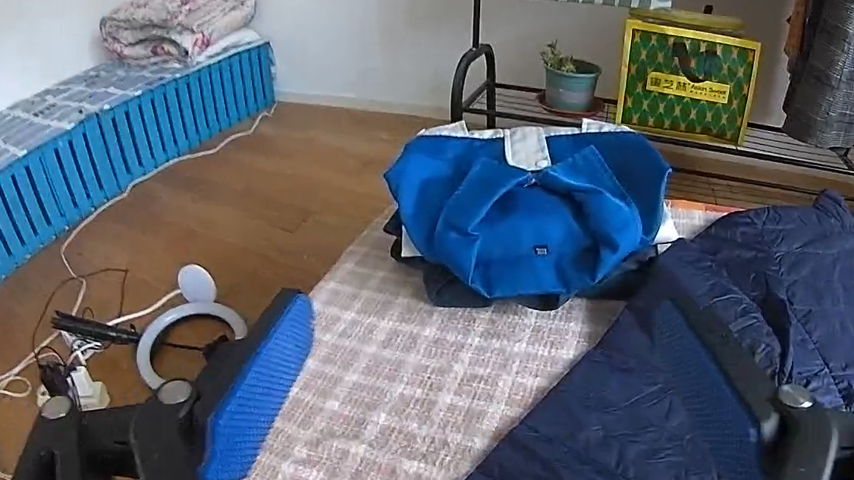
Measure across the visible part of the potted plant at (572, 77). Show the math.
Physical span: about 13.5 cm
Edges: (544, 73), (596, 81)
Apparent span = sqrt((596 - 544)^2 + (81 - 73)^2) = 53 px
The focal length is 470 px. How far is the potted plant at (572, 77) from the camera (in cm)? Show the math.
Depth = focal length * physical span / apparent span = 470 * 13.5 / 53 = 119.7 cm
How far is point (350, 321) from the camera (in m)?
0.497
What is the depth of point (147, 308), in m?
0.855
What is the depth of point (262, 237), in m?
1.130
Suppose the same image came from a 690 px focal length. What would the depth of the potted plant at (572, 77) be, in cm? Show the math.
Depth = focal length * physical span / apparent span = 690 * 13.5 / 53 = 175.8 cm
